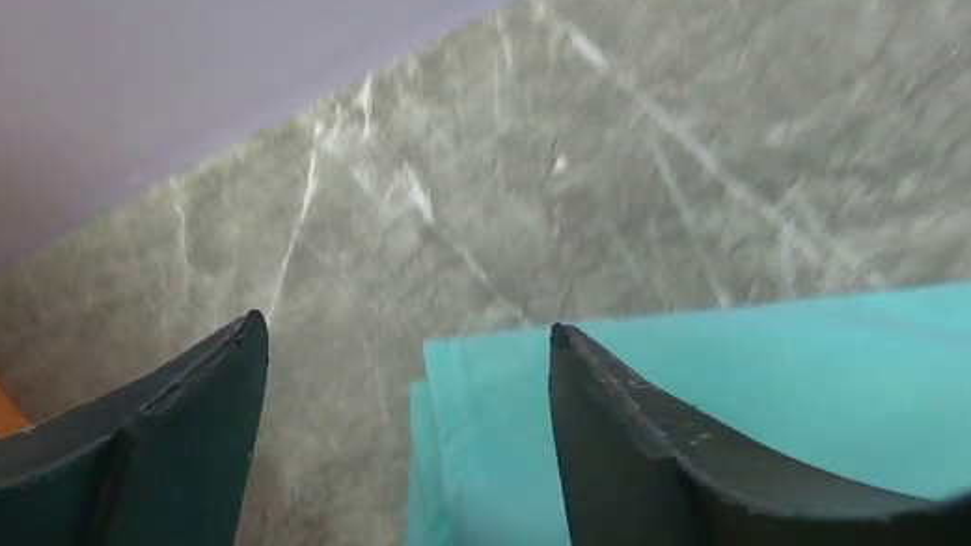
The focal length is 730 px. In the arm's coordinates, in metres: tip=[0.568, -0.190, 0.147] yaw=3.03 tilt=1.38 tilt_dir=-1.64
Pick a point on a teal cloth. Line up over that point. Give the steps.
Teal cloth: pixel (895, 388)
Going straight down, the gripper lands at: (501, 463)
Error right in the picture ≈ 0.128 m
Error up in the picture ≈ 0.018 m
Picture right, in the arm's axes = (cos(yaw), sin(yaw)) = (cos(3.03), sin(3.03)) = (-0.994, 0.111)
Picture up, in the arm's axes = (-sin(yaw), cos(yaw)) = (-0.111, -0.994)
Move = error right · picture right + error up · picture up = 0.128 · (-0.994, 0.111) + 0.018 · (-0.111, -0.994) = (-0.129, -0.004) m
Target = tip + move = (0.568, -0.190) + (-0.129, -0.004) = (0.439, -0.194) m
Distance to move = √((-0.129)² + (-0.004)²) = 0.129 m
Already lined up (within 0.02 m)? 0.129 ≥ 0.02, so no
